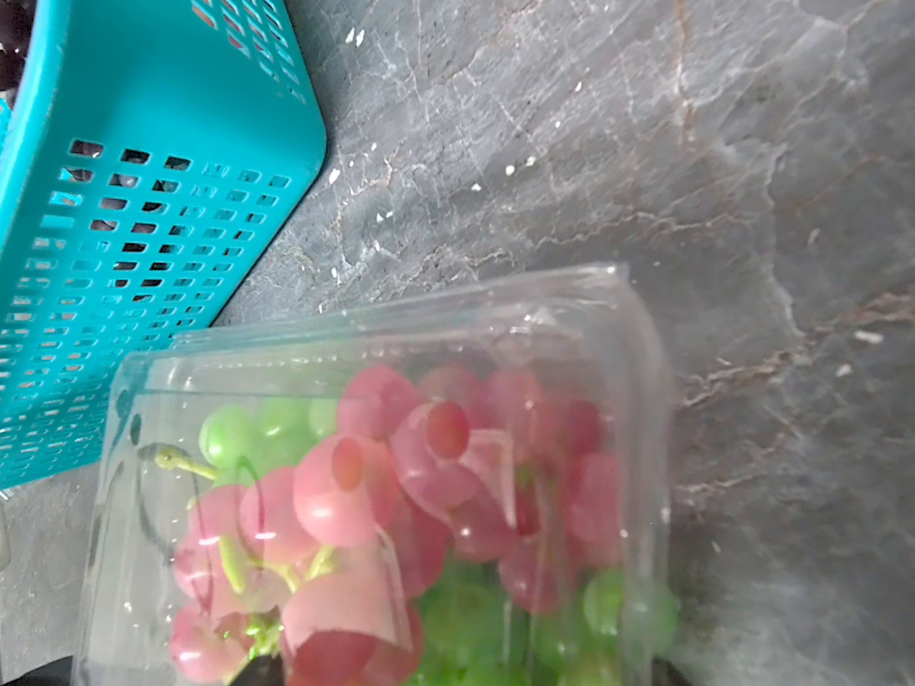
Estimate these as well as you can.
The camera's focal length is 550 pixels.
Prompt: tool tip to the teal basket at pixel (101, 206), in tool frame
Answer in m. Number only. Count right and up and forward as positive.
Response: (-0.123, 0.051, 0.122)

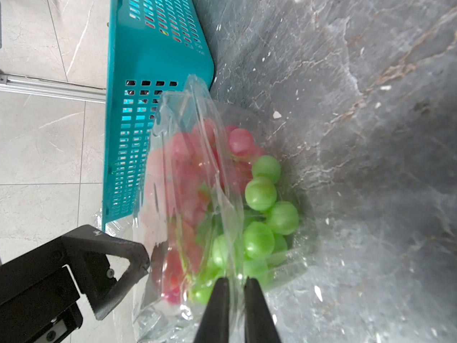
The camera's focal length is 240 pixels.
Prompt: tool tip to the teal basket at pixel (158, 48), in tool frame
Answer in m. Number only. Positive means right and up and forward.
Response: (-0.075, 0.068, 0.169)

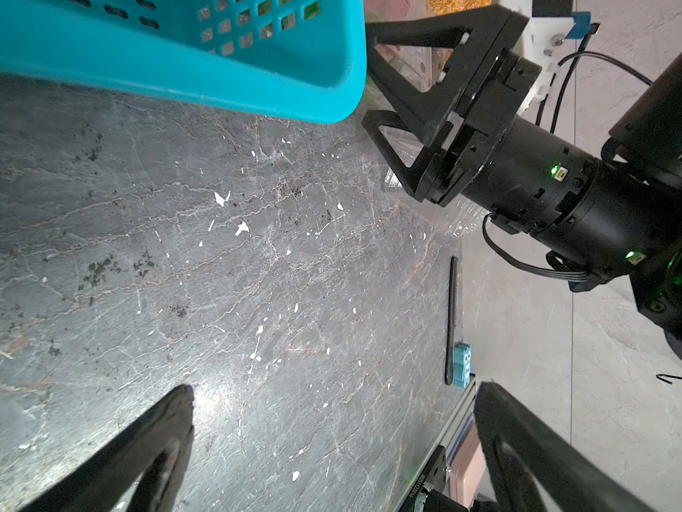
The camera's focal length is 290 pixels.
Prompt: tool tip to the teal basket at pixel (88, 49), in tool frame
Answer in m. Number only. Count right and up and forward as positive.
Response: (-0.052, 0.094, 0.009)

